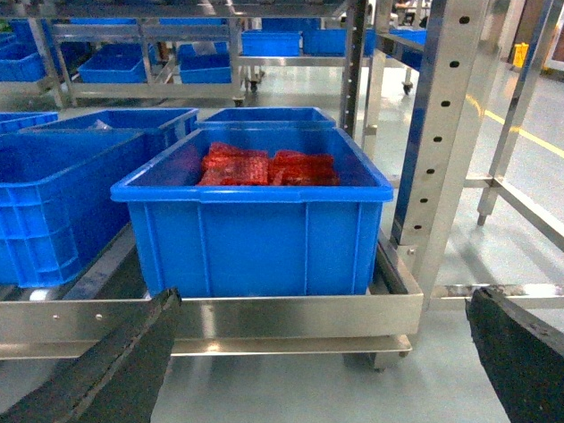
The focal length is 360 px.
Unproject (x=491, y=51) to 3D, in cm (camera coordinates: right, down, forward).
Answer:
(26.6, -20.4, 45.2)

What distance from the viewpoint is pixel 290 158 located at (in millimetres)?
796

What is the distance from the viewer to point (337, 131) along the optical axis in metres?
0.841

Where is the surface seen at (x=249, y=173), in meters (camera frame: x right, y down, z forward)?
(-0.067, -0.081, 0.760)

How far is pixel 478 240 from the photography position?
1248 millimetres

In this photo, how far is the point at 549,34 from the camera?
0.999m

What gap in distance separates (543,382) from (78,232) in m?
0.626

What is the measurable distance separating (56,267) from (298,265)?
35.6 cm

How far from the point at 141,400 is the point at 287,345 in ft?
1.532

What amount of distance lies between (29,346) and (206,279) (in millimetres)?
279

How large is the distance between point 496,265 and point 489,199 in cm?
27.6

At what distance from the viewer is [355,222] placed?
457 mm

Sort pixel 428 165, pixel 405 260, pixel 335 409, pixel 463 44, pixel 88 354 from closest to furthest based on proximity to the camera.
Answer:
pixel 88 354
pixel 463 44
pixel 428 165
pixel 405 260
pixel 335 409

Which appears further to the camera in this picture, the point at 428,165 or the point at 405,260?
the point at 405,260

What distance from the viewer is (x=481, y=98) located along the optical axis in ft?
1.564

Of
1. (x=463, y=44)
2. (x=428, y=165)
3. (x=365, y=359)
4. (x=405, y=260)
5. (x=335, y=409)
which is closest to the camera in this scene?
(x=463, y=44)

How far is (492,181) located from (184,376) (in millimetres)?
1158

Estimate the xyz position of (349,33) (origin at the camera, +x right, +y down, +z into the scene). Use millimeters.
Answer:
(193, -506, 1018)

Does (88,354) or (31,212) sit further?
(31,212)

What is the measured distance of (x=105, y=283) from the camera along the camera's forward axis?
0.517 metres

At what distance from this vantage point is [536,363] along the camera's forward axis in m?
0.076

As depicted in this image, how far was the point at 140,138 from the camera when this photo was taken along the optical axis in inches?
33.18

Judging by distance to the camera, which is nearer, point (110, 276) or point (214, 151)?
point (110, 276)
